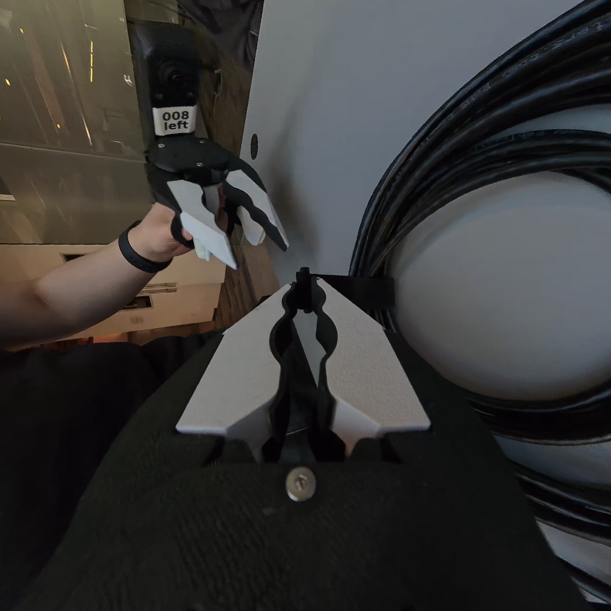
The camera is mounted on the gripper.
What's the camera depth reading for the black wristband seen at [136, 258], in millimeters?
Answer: 324 millimetres
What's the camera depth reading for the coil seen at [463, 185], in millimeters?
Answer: 121 millimetres
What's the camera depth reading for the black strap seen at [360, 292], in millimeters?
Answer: 170 millimetres
